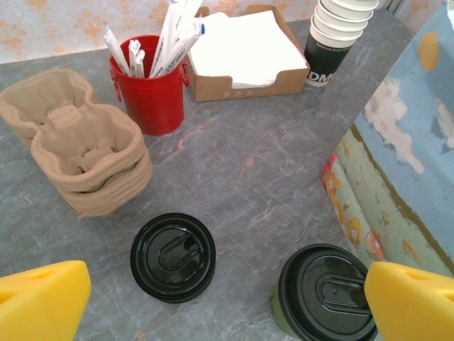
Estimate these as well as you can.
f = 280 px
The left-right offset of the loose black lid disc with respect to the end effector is 0.060 meters to the left.
